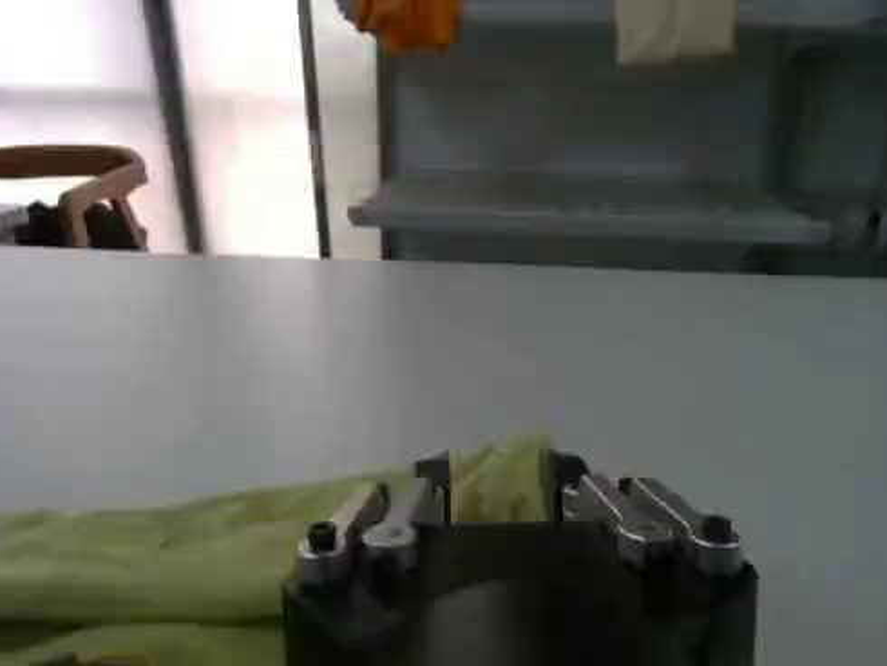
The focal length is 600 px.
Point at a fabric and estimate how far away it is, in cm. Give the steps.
Position in the image: (668, 31)
Endpoints: (616, 31), (734, 31)
Span in the image = 734 - 616 = 118 px
Real span ≈ 19.2 cm
Depth = focal length × real span / span in the image = 600 × 19.2 / 118 = 97.6 cm
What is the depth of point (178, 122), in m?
1.728
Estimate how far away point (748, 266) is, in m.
1.467
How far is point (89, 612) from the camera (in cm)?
20.9
